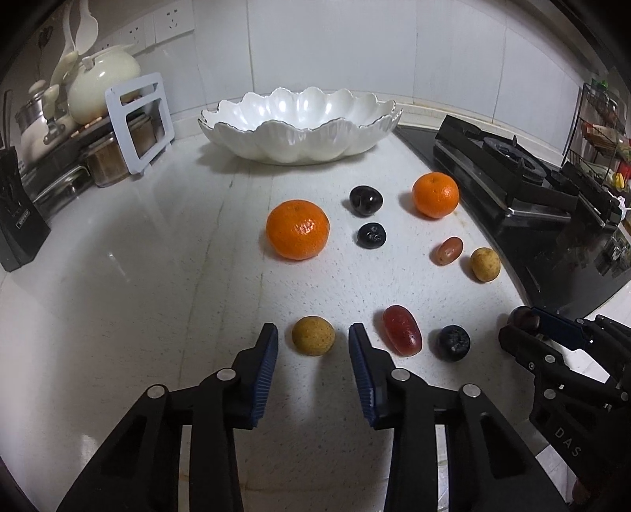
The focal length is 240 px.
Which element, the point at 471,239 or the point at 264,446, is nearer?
the point at 264,446

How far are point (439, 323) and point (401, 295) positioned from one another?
33mm

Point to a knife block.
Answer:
[15,220]

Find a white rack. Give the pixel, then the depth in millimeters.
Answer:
[138,122], 280 millimeters

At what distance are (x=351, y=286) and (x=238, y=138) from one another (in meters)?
0.190

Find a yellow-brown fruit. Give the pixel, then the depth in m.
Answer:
[485,264], 0.150 m

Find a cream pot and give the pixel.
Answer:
(102,84)

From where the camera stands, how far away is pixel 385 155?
0.999ft

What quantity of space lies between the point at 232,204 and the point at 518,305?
279 millimetres

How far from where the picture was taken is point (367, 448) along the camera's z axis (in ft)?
0.314

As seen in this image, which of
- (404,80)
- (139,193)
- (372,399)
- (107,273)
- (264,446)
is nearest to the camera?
(372,399)

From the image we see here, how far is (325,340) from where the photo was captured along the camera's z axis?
0.123m

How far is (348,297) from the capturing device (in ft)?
0.514

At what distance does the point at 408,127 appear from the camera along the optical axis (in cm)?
39.1

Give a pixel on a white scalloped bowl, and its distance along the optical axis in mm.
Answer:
(299,145), 224 mm

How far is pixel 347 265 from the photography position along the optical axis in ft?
0.572

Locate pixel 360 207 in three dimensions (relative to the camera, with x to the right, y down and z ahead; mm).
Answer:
(41, -51, 201)

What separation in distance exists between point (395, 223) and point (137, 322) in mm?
228

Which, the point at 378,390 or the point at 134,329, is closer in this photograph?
the point at 378,390

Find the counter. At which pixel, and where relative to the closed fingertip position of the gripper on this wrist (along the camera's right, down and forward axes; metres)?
(118,295), offset (-0.167, -0.010, 0.028)

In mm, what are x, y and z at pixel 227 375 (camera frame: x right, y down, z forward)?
(-30, 38, 75)

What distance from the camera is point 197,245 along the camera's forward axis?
193mm

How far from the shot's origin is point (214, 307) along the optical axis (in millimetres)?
153
